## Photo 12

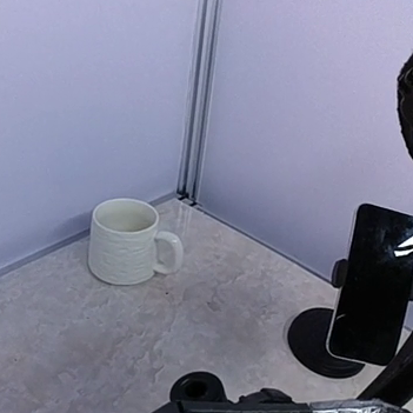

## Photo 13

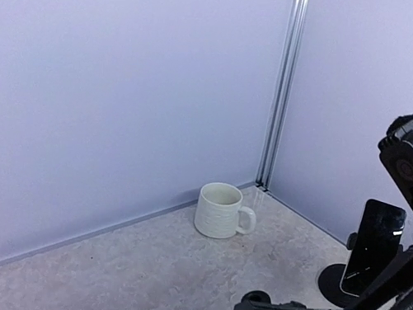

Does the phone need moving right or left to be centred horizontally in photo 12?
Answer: left
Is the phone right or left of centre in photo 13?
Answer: right
